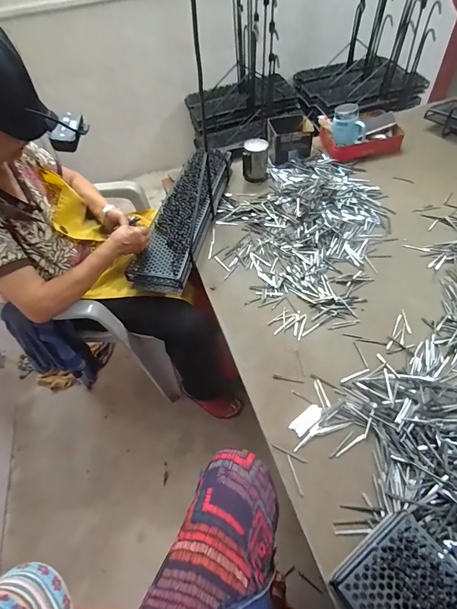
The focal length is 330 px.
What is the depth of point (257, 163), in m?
1.105
